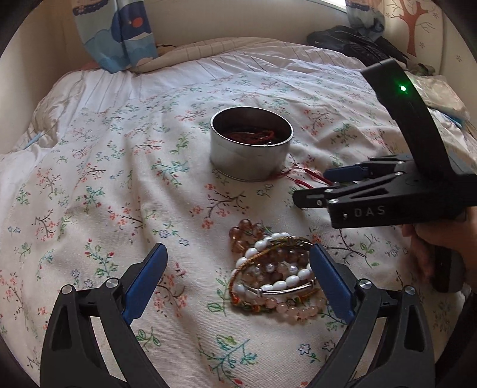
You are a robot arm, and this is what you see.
(1) If I add a logo on one half, which half makes it overlap the part of the floral cloth located at (104, 194), right or left?
Solution: left
(2) Would a person facing the camera need to reach to their right to get the floral cloth located at (104, 194)?
Solution: yes
